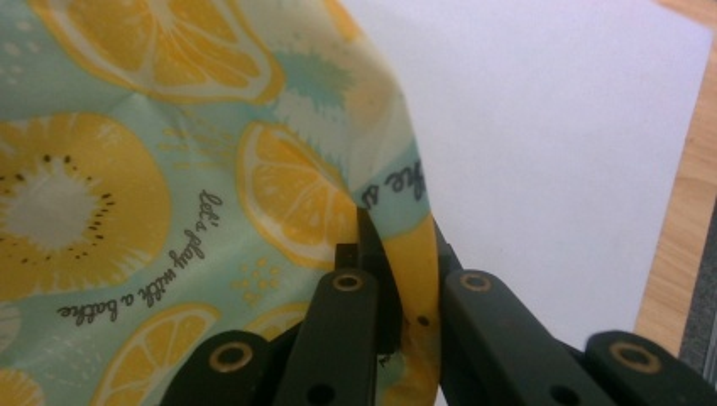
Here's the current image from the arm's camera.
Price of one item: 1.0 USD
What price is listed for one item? 1.0 USD
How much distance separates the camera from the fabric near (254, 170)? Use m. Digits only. 0.158
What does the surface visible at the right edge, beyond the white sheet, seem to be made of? It seems to be made of light-coloured wood or a wood-look material.
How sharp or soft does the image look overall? The image looks somewhat soft and grainy, with fairly low detail.
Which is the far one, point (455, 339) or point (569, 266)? point (569, 266)
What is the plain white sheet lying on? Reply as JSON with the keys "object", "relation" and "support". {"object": "white sheet", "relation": "on", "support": "wooden-looking surface"}
